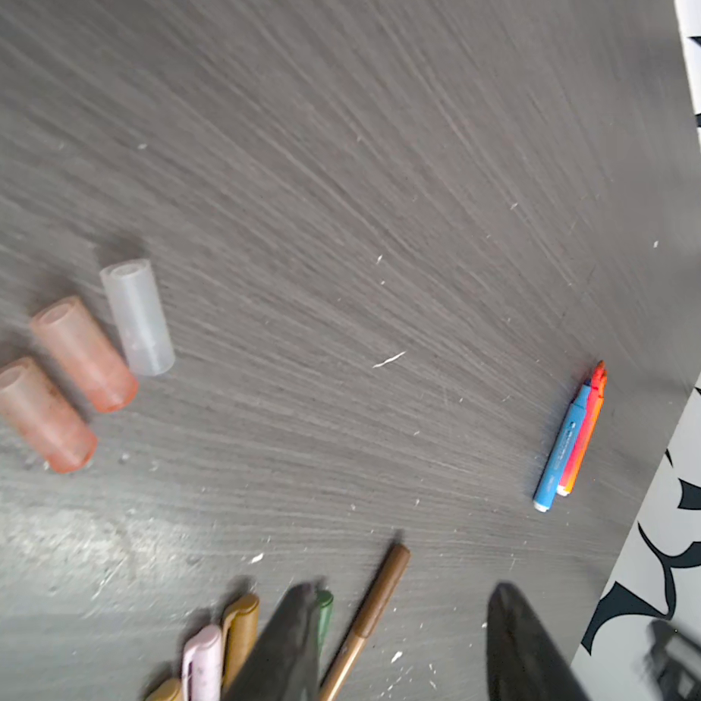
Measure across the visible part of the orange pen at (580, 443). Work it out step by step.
Real span ~ 12.3 cm
Opposite edges: (565, 495), (605, 365)
Span in the image = sqrt((605 - 565)**2 + (495 - 365)**2) = 136 px
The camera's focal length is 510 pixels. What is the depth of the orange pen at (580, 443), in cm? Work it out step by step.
Depth = focal length * real span / span in the image = 510 * 12.3 / 136 = 46.1 cm
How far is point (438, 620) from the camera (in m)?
0.42
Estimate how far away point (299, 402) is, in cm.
24.7
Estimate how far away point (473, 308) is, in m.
0.33
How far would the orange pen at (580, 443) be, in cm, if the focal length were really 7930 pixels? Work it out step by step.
Depth = focal length * real span / span in the image = 7930 * 12.3 / 136 = 717.2 cm
